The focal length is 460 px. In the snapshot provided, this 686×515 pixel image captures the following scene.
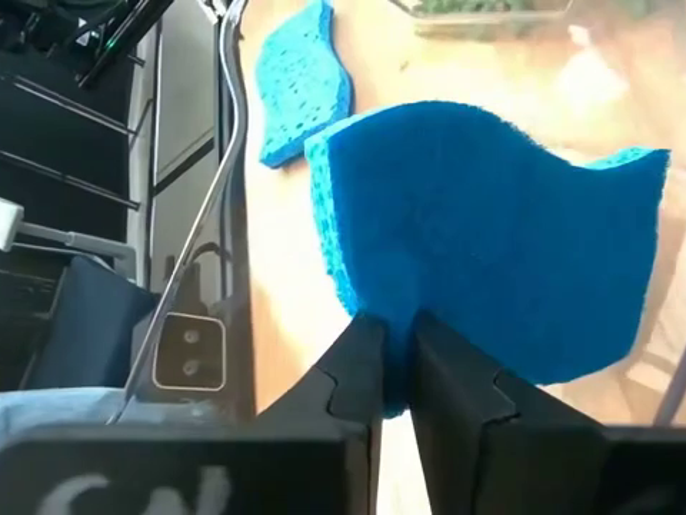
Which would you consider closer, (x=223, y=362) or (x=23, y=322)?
(x=223, y=362)

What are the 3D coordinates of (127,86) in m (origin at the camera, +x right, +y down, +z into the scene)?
(-1.222, -0.972, 2.657)

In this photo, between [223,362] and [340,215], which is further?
[223,362]

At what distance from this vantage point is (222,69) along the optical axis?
415 mm

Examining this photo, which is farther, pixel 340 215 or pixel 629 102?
pixel 629 102

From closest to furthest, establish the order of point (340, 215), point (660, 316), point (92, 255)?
point (340, 215) < point (660, 316) < point (92, 255)

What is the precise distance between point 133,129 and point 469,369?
283.2cm

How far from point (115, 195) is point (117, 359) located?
1481 mm

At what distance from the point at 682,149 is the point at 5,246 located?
1.117 m

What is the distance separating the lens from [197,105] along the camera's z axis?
2.296 metres

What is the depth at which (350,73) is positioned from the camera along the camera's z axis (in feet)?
0.958

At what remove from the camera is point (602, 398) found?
0.158 m

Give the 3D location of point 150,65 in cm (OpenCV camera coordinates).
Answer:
(-116.3, -116.6, 282.8)

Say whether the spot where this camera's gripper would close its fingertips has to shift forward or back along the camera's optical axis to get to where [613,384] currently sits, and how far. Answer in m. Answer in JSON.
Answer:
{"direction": "forward", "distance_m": 0.048}

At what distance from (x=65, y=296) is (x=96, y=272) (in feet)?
0.611

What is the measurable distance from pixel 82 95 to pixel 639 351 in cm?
278.8

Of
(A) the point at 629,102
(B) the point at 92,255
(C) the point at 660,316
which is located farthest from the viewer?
(B) the point at 92,255

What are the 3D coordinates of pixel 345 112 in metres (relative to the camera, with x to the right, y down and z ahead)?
(0.001, -0.084, 0.270)

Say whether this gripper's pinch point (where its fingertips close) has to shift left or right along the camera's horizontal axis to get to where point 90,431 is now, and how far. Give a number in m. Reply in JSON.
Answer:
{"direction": "left", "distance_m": 0.033}

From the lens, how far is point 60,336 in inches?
49.15

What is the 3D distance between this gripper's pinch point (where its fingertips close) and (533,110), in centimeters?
14.5

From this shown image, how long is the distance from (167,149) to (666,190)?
2506mm

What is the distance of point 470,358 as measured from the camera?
7.8 centimetres

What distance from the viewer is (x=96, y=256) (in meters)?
1.290

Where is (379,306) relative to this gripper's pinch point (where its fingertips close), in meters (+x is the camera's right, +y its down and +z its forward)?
(-0.005, -0.008, -0.010)

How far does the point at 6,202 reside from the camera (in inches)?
37.94

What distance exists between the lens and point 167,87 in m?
2.613
